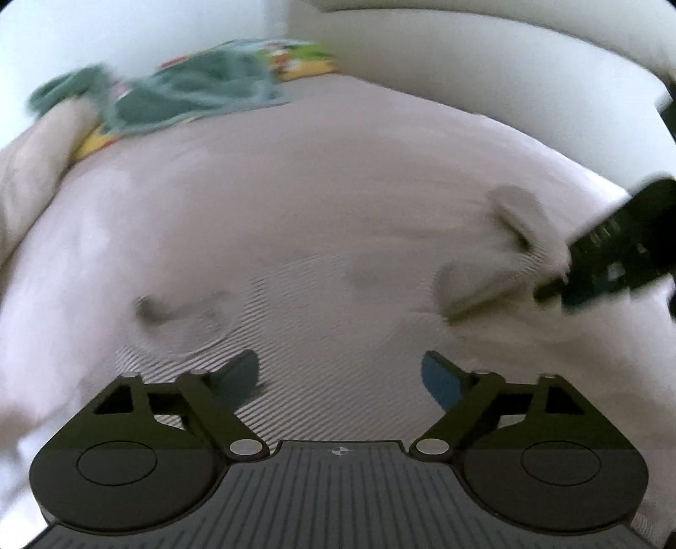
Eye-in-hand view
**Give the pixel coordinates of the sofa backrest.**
(507, 76)

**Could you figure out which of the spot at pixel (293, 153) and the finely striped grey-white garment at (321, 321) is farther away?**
the spot at pixel (293, 153)

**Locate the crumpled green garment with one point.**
(190, 97)

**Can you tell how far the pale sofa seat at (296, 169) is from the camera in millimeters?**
457mm

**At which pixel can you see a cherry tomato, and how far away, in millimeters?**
not in this picture

